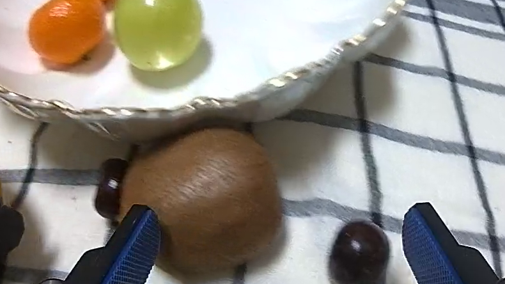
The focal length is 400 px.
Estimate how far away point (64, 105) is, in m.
0.131
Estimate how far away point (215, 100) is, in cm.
13.7
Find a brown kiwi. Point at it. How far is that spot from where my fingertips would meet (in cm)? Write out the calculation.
Where the fingertips would meet: pixel (283, 210), depth ≈ 12.9 cm
Brown kiwi: pixel (208, 183), depth ≈ 12.9 cm
Ahead = object depth - fingertip depth = 12.9 - 12.9 = 0.0 cm
Right of the fingertips ≈ -2.5 cm
Down from the fingertips ≈ -0.9 cm
Straight-line distance = √(ahead² + right² + down²) = √(0.0² + (-2.5)² + (-0.9)²) = 2.7 cm
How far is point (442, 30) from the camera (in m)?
0.253
